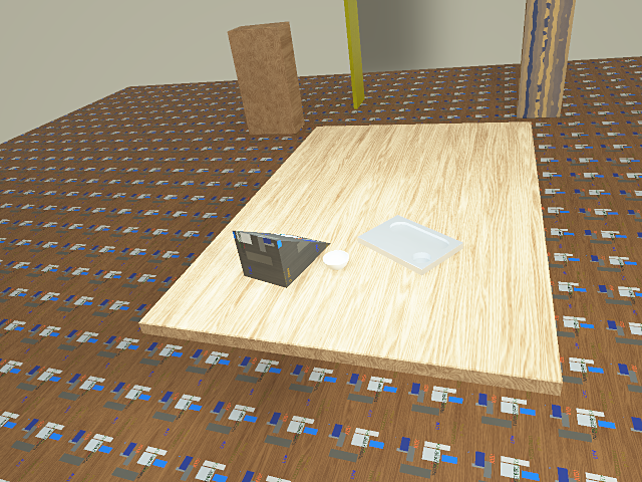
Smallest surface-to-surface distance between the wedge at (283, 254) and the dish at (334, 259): 3 cm
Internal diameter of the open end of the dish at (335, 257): 5 cm
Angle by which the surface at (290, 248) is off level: 90 degrees
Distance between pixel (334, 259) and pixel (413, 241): 17 cm
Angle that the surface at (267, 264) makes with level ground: 90 degrees
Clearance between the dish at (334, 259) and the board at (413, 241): 6 cm
